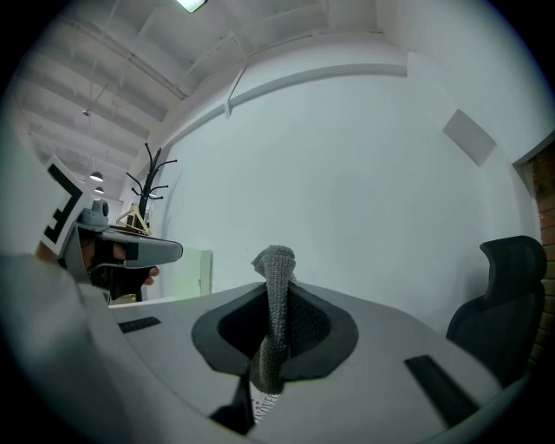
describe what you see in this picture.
a gripper holds a grey piece of fabric over a light table in a white-walled room, with a chair on the right and another gripper device held by a hand on the left.

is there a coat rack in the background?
yes, on the left side.

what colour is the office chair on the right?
the chair is black.

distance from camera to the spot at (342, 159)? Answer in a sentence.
The spot at (342, 159) sits about 45.0 centimetres away.

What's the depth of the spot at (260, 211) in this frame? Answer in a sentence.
The spot at (260, 211) sits about 54.6 centimetres away.

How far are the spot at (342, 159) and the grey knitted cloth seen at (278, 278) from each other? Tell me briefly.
Roughly 51.4 centimetres.

